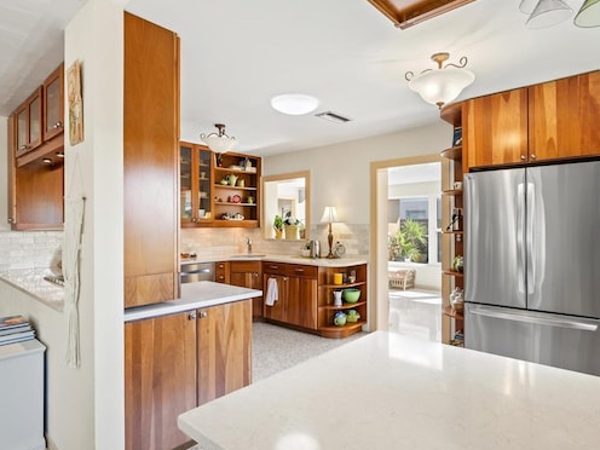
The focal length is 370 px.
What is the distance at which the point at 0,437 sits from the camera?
213 cm

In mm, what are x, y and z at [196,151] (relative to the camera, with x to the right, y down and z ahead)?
(-1483, -1051, 5313)

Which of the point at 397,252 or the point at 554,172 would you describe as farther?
the point at 397,252

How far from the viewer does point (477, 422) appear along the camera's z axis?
31.7 inches

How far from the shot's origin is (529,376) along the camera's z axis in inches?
41.4

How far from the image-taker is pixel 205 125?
433 centimetres

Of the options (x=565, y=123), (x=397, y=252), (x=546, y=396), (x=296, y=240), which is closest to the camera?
(x=546, y=396)

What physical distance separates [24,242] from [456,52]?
14.6 feet

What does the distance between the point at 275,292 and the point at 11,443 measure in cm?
316

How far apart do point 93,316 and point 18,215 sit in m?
2.56

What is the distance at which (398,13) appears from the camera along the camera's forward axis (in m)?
1.95

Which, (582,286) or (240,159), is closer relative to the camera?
(582,286)

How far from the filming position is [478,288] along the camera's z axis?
2714 mm

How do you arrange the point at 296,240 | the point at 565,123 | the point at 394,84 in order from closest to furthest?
the point at 565,123 < the point at 394,84 < the point at 296,240

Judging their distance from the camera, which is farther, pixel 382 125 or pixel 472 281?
pixel 382 125

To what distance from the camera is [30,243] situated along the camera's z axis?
13.1 feet

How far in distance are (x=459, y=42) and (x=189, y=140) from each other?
384 centimetres

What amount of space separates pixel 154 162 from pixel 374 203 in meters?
3.30

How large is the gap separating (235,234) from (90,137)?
14.6ft

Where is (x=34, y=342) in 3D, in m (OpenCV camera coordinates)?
(-1.70, 0.76, 2.38)

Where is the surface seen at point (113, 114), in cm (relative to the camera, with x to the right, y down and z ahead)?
(-89, -53, 178)

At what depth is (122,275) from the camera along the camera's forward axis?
1.81m

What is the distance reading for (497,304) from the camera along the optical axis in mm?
2621
